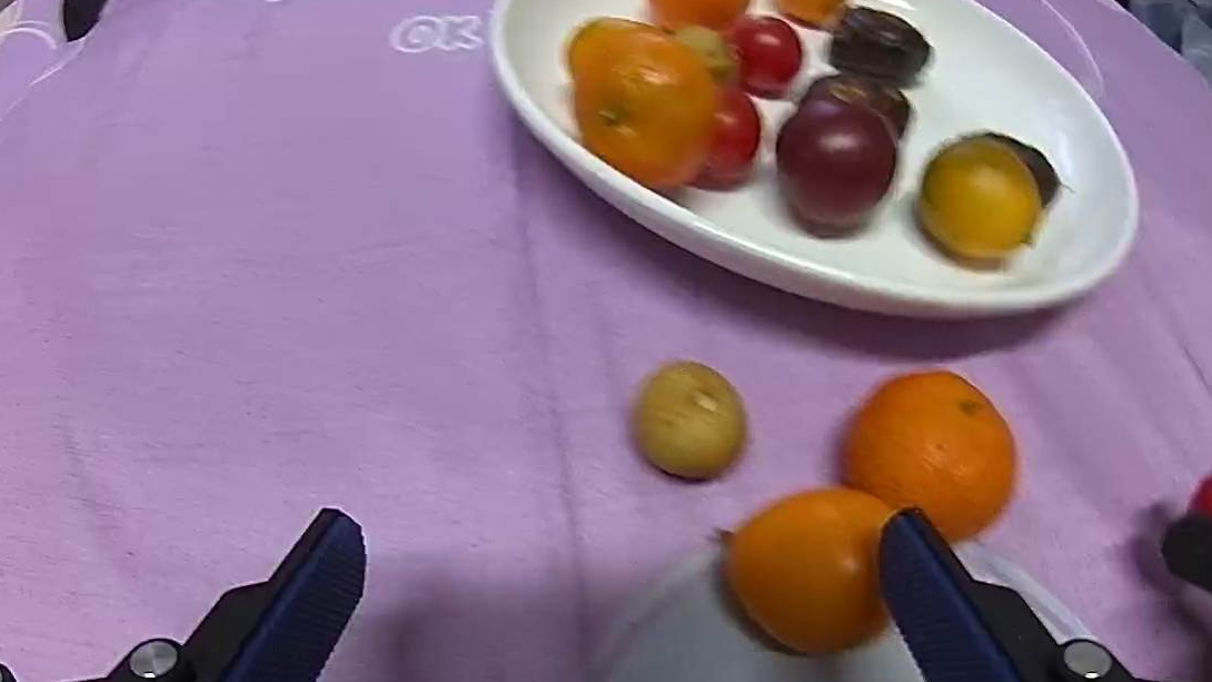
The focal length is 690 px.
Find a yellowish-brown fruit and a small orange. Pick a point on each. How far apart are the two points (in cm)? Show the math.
Yellowish-brown fruit: pixel (687, 422), depth ≈ 14.7 cm
Small orange: pixel (804, 566), depth ≈ 12.4 cm
Difference in the image plane ≈ 3.3 cm
Depth difference = 14.7 − 12.4 = 2.3 cm
Distance = √(difference in the image plane² + depth difference²) = √(3.3² + 2.3²) = 4.0 cm
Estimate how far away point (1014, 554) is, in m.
0.152
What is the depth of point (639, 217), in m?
0.175
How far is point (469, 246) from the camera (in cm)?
19.9
